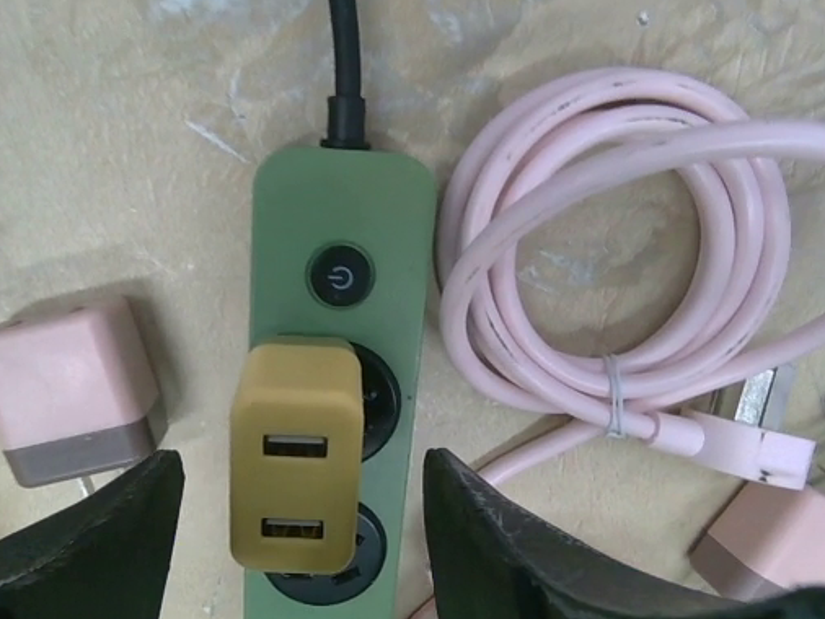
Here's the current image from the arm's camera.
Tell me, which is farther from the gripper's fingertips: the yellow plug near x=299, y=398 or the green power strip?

The green power strip.

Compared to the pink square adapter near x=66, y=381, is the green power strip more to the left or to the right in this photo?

Right.

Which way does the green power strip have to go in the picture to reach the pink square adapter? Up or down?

Down.

